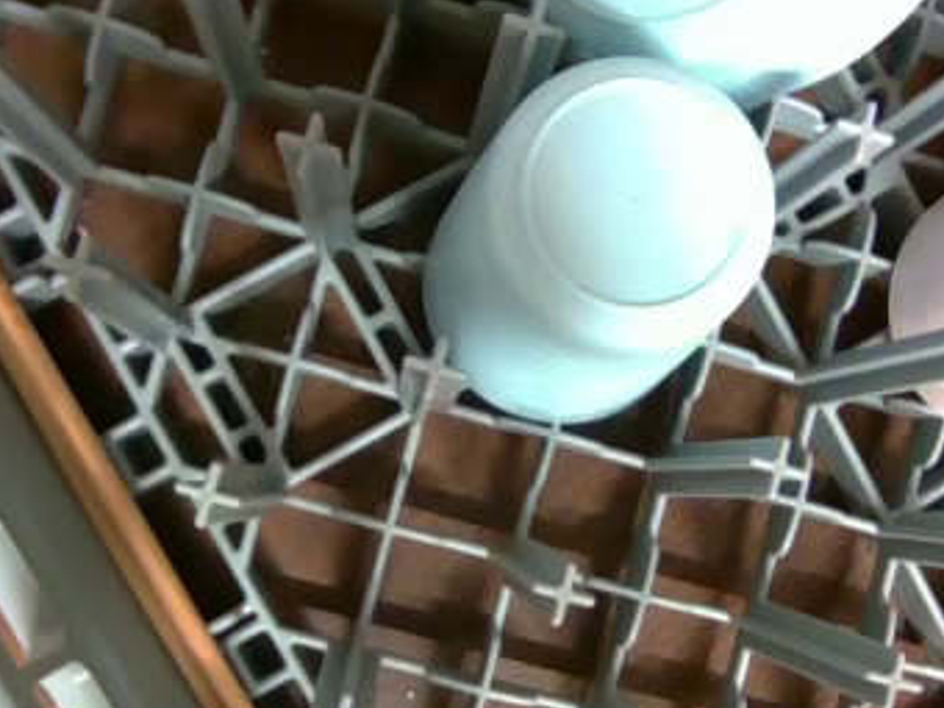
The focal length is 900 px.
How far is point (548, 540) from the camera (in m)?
0.279
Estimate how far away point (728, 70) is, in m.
0.216
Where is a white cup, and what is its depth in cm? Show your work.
Location: (603, 240)
Edges: (496, 139), (700, 343)
Size in pixels = √((700 - 496)² + (343 - 139)²) = 288 px
True size ≈ 5.6 cm
Depth = focal length · true size / size in pixels = 900 · 5.6 / 288 = 17.5 cm
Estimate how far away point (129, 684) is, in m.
0.221
